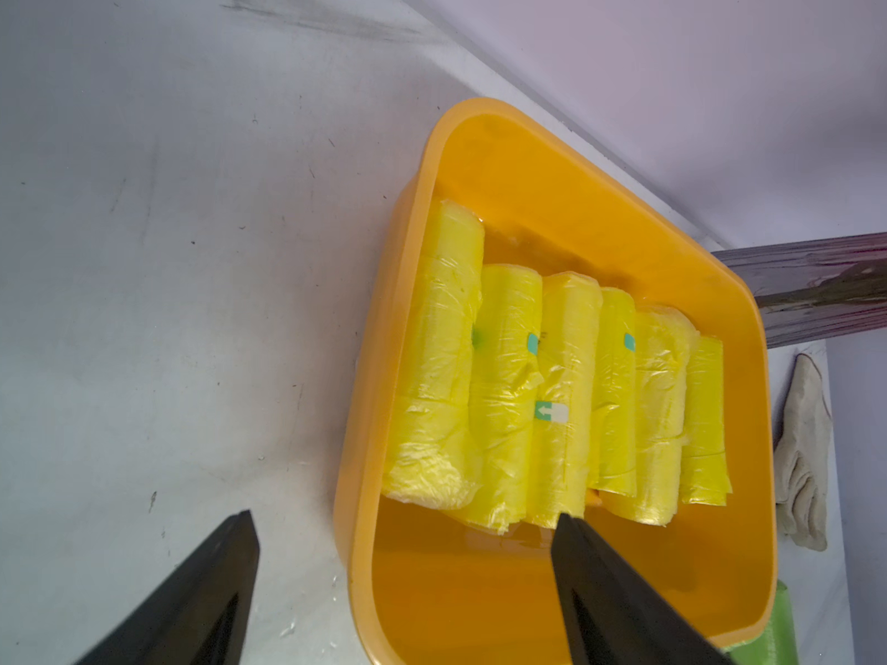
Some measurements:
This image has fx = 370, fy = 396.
[request] In its own camera frame, must the tool tip rise or drop to point straight at the storage box at column 471, row 588?
[reply] down
[request] Relative to my fingertips, how far to the side is the storage box at column 471, row 588? In m, please.
[reply] 0.027 meters to the right
[request] After going 0.03 meters forward, am I still short of the storage box at column 471, row 588? (yes/no)
[reply] yes
